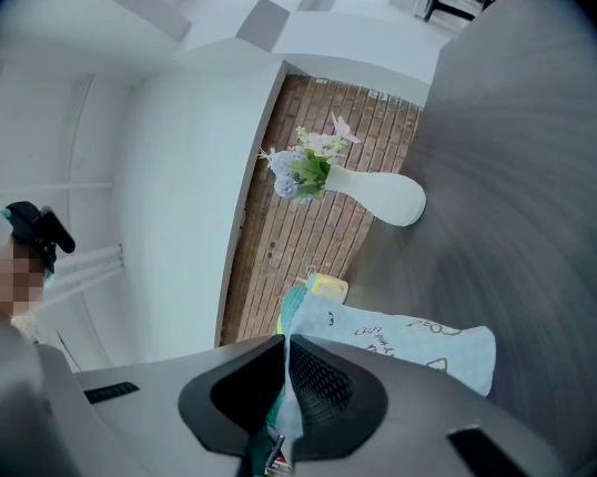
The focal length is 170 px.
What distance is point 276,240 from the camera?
3.297 ft

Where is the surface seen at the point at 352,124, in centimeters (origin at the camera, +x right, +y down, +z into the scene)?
(29.7, -62.6, 81.7)

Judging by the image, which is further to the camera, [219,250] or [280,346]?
[219,250]

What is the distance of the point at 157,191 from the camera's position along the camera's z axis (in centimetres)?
99.3

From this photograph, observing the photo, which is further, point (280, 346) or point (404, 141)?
point (404, 141)

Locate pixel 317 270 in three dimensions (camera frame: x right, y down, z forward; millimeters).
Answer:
(116, 187, 974)

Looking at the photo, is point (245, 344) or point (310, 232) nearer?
point (245, 344)

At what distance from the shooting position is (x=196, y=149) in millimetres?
885

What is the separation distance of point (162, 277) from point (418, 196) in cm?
161.4

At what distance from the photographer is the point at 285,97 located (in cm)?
85.9

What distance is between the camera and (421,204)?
279mm

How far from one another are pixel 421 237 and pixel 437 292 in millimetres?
121

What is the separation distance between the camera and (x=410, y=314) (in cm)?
22.1

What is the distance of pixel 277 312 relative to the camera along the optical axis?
1.078 m

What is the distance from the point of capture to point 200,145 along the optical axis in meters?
0.878

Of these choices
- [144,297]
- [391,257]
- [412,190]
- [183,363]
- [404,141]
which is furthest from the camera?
[144,297]

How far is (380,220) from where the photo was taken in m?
0.558

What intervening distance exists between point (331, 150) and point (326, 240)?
696 mm

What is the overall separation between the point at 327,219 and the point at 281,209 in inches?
10.81

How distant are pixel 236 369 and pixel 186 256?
1.206 m

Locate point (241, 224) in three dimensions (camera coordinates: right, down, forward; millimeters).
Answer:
(-365, -92, 1036)

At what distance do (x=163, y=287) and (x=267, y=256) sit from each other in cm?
97.8

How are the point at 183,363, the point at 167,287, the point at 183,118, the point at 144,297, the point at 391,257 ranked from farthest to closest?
the point at 144,297 > the point at 167,287 > the point at 183,118 > the point at 391,257 > the point at 183,363
